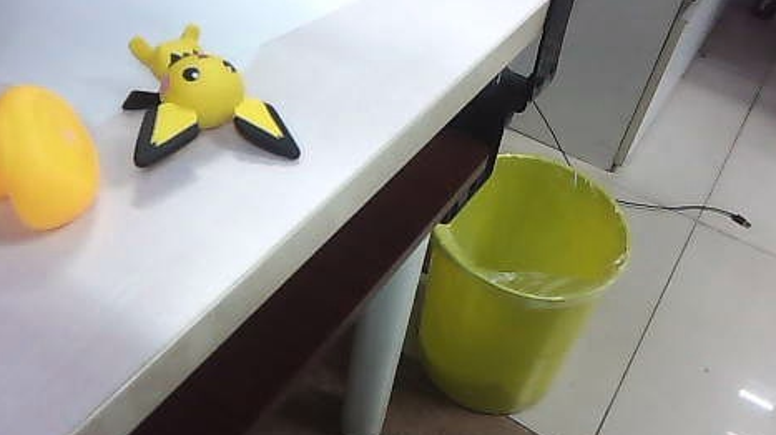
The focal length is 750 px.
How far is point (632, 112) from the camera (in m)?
1.488
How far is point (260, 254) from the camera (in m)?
0.259
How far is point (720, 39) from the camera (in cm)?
201.1
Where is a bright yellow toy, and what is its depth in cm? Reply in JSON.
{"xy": [27, 150], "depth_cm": 23.9}
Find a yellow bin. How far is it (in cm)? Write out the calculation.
Location: (525, 261)
Opposite edges: (442, 388), (575, 172)
Span in the image = sqrt((575 - 442)^2 + (388 - 172)^2) = 254 px
True span: about 35.9 cm
Depth = focal length * true span / span in the image = 750 * 35.9 / 254 = 106.0 cm
